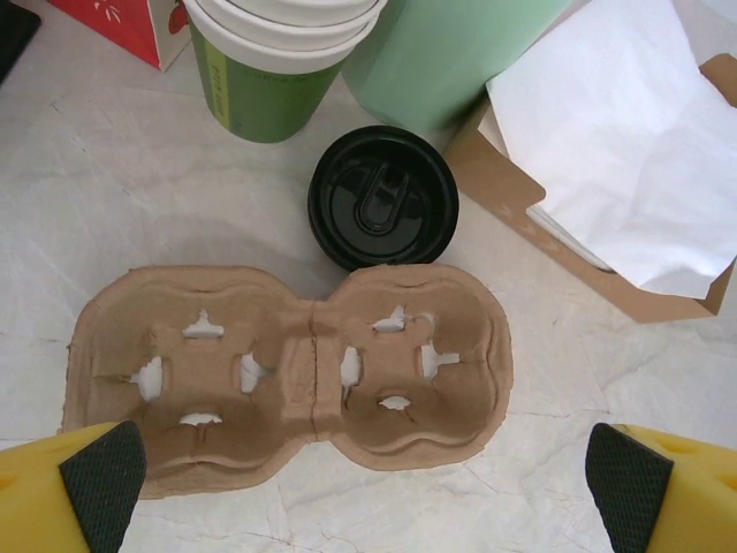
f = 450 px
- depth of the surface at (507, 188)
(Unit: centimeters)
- approx. 29.4 centimeters
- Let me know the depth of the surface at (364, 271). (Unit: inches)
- approx. 9.4 inches
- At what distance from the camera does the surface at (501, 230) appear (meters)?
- approx. 0.326 meters
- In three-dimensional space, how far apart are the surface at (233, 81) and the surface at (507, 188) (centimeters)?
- approx. 17.9 centimeters
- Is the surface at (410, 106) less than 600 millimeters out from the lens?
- yes
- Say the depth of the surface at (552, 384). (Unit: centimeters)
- approx. 31.5 centimeters
